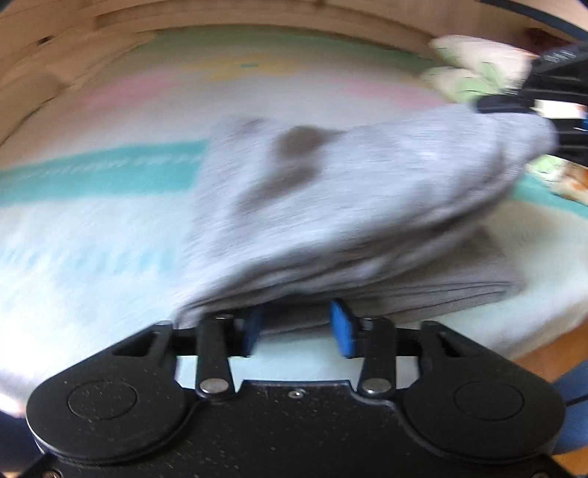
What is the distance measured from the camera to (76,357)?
127 millimetres

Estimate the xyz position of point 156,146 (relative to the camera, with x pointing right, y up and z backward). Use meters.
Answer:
(-0.166, 0.113, -0.291)

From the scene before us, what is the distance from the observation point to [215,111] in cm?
37.3

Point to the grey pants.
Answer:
[331,206]

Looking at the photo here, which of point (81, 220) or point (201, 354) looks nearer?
point (201, 354)

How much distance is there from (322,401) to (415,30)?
1428 millimetres

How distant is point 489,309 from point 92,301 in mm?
319

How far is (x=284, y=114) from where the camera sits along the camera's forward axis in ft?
1.283

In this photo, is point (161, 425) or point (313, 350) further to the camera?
point (313, 350)

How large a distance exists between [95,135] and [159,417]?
0.420 metres

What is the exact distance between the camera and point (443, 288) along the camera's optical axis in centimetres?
17.4

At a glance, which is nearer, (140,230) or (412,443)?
(412,443)

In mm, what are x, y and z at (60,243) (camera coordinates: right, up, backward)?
(-207, -3, -179)

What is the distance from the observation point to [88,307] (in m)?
0.152

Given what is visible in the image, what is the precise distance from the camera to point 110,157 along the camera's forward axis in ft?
0.892

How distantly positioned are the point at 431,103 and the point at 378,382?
28.16 inches

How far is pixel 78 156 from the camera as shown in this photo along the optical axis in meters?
0.272

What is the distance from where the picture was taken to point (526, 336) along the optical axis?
0.177m
